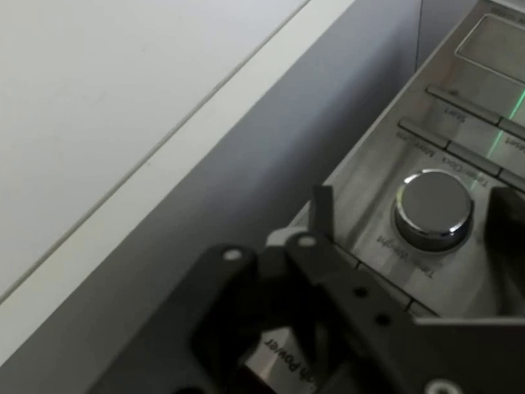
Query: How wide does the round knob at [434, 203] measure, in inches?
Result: 1.0
